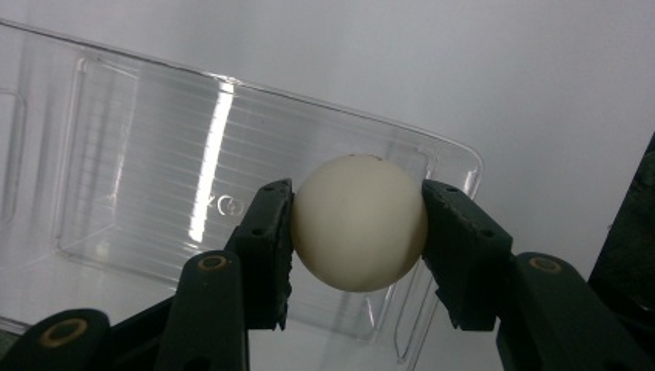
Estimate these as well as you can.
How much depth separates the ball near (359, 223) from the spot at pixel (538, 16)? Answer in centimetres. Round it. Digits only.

14

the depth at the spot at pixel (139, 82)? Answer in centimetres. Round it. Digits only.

23

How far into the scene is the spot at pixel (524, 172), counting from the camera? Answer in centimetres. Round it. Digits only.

23

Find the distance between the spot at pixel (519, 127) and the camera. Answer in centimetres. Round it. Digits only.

22

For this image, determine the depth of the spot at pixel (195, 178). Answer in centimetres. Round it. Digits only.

24

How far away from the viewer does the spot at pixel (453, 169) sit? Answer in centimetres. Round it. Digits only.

23

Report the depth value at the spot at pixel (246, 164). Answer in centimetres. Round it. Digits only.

24

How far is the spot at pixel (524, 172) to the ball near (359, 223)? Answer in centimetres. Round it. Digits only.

20

